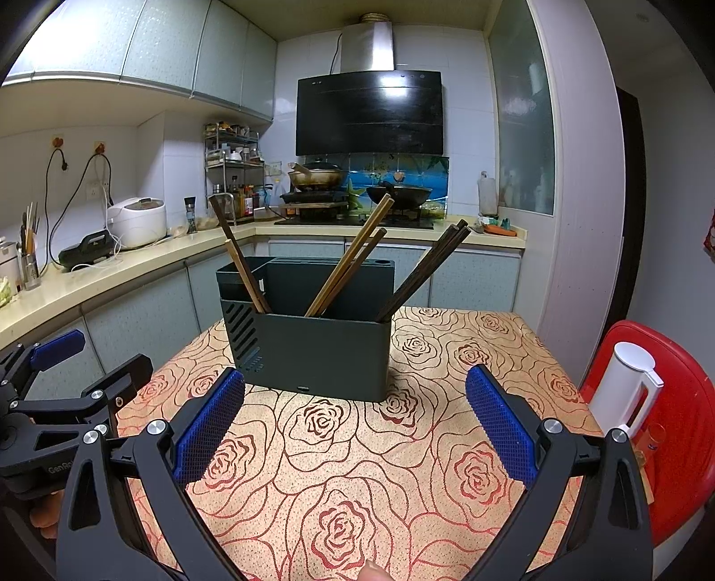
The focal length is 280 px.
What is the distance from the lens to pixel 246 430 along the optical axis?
0.272 metres

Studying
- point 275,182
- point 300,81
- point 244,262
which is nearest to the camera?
point 244,262

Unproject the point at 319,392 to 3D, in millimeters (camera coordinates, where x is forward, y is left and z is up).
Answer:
(334, 45, -127)

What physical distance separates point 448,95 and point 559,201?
3.499 ft

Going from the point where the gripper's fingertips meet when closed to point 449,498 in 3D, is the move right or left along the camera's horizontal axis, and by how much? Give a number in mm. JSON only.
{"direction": "right", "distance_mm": 86}

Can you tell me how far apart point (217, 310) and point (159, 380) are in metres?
0.724

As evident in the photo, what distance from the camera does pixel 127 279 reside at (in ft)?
1.855

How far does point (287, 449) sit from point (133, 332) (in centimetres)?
67.5

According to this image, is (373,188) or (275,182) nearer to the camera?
(373,188)

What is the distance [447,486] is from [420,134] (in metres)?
1.523

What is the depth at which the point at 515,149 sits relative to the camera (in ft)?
3.367

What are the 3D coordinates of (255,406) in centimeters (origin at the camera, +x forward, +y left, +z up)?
(31.1, 12.5, -14.3)

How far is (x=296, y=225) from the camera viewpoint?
1.185 m

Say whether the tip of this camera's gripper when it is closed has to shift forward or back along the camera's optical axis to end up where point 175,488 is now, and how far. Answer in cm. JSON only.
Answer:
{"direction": "back", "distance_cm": 8.8}

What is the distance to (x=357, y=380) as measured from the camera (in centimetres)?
31.6

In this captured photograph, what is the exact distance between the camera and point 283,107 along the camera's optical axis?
4.814 ft

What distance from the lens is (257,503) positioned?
0.603 feet

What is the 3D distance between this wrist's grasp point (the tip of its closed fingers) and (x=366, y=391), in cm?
20.9

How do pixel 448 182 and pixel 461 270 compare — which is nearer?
pixel 461 270

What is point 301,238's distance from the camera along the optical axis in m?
1.170

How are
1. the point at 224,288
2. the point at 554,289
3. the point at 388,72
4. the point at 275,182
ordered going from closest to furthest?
the point at 224,288
the point at 554,289
the point at 388,72
the point at 275,182

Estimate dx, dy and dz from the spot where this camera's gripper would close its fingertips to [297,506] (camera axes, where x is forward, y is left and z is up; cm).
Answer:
(5.8, 5.2, -15.3)

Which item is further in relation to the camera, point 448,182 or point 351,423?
point 448,182

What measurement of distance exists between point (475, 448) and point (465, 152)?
1565 mm

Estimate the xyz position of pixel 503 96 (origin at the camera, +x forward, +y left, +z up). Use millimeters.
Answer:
(1035, -802, 1063)

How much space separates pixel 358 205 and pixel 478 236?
822 mm

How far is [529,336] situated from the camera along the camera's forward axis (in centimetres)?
46.0
